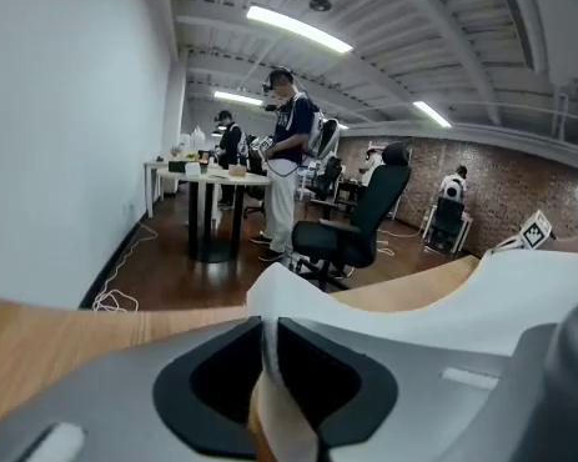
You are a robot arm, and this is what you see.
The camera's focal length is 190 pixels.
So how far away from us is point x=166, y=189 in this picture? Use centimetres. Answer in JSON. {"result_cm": 300.5}
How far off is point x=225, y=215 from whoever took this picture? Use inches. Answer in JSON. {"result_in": 105.7}
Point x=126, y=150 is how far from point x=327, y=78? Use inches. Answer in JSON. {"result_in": 160.3}
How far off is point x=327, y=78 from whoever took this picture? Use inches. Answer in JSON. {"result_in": 133.2}
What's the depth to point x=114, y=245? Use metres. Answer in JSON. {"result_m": 1.128}
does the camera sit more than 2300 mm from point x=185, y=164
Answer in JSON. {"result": false}
